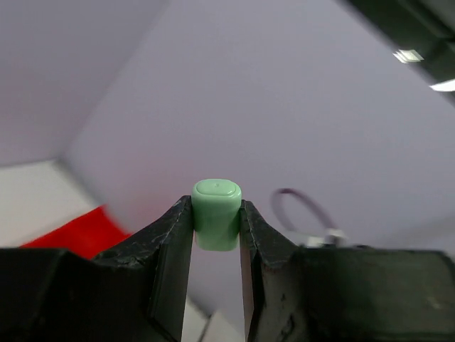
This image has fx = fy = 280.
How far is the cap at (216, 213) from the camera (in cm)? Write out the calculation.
True size ~ 3.5 cm
Opposite edges: (216, 179), (216, 250)
Size in the image = 250 - 179 = 71 px
Distance from the camera = focal length * true size / size in the image = 280 * 3.5 / 71 = 13.8 cm
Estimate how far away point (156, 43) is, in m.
0.774
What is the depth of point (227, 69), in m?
0.739
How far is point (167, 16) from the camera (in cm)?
75.1
